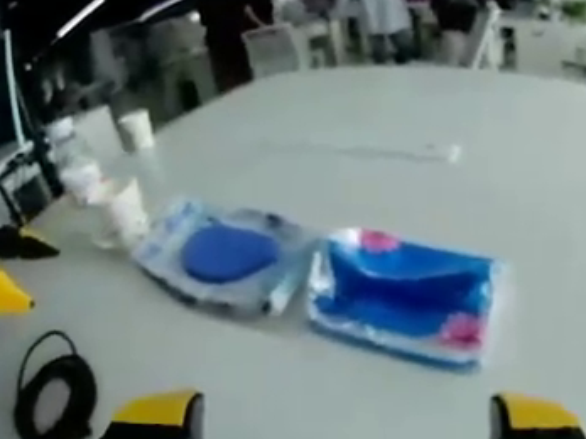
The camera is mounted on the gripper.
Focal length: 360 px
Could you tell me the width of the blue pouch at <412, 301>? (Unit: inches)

5.4 in.

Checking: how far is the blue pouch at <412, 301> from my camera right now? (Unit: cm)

25.5 cm.

